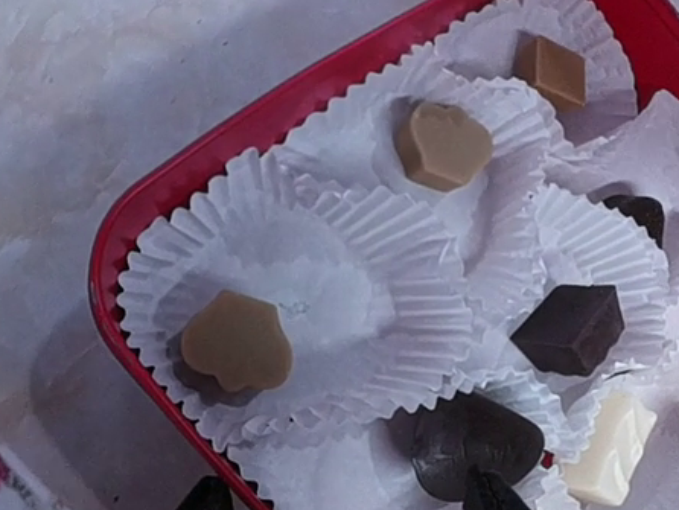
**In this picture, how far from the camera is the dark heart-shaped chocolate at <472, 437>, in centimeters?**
~13.0 centimeters

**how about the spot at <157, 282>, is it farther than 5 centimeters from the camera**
Yep

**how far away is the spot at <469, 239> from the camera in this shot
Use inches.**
~6.0 inches

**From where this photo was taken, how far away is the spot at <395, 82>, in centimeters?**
~15.2 centimeters

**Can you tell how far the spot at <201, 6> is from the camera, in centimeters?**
~16.6 centimeters

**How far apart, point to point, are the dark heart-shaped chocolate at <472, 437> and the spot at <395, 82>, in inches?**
~4.0 inches

